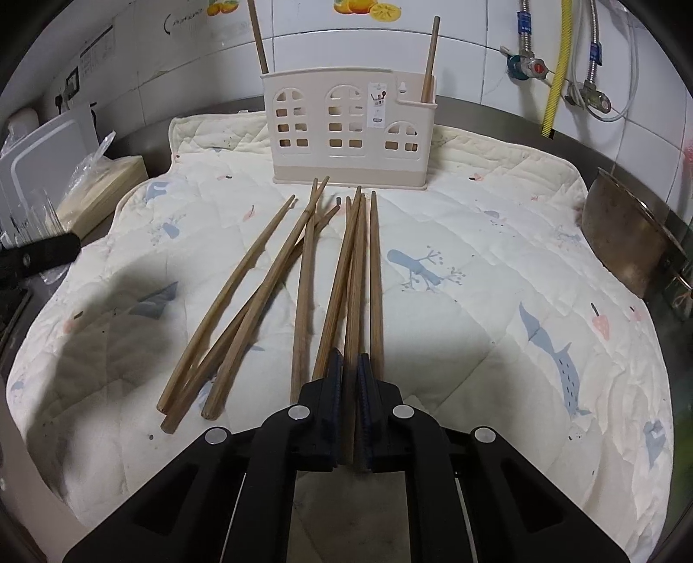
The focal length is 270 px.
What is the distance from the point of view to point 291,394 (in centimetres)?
12.4

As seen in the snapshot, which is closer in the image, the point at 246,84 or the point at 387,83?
the point at 387,83

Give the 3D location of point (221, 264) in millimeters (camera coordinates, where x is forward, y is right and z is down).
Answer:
(200, -101, -24)

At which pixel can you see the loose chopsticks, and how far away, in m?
(260, 297), 0.165 m

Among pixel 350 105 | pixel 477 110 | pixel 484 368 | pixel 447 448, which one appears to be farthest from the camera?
pixel 477 110

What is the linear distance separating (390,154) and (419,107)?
0.07 m

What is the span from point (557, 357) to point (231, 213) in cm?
31.7

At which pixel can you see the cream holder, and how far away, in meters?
(351, 126), 0.242 meters

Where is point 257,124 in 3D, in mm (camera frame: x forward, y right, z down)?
(335, -135, -262)

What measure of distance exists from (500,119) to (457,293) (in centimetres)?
33.2

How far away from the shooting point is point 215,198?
0.939 ft

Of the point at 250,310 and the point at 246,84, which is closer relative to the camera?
the point at 250,310

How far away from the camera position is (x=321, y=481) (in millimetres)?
95

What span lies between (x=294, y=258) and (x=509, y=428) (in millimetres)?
181

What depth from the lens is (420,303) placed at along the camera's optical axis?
0.17m

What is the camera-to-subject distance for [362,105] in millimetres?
223

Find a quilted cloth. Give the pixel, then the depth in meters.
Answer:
(498, 347), 0.142 meters

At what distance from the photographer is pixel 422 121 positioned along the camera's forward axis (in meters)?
0.23

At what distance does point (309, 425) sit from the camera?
0.07m

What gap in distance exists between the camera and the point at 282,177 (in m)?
0.30

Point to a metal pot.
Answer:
(628,247)
